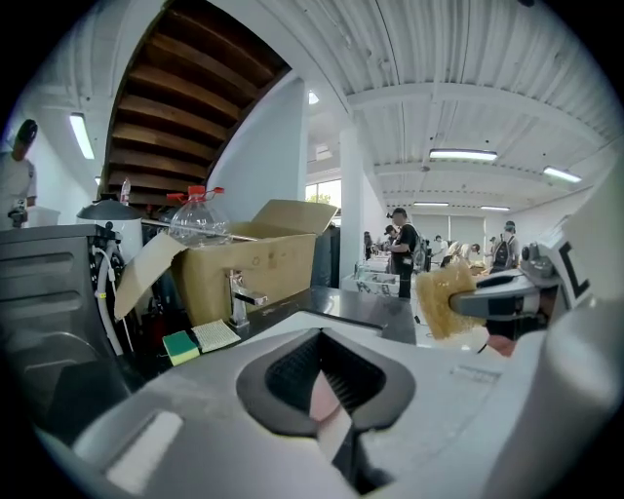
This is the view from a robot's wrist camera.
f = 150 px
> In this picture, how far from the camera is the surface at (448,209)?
119.2in
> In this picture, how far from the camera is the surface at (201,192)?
17.1in
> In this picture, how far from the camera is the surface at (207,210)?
17.8in
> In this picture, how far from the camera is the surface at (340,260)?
67.1in
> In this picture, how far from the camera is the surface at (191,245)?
15.5in
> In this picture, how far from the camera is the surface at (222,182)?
57.4in
